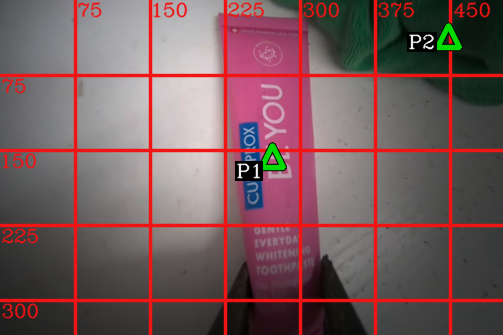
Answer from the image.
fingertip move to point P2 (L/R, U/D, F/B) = right: 7 cm, then up: 8 cm, then forward: 4 cm
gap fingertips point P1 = 5 cm
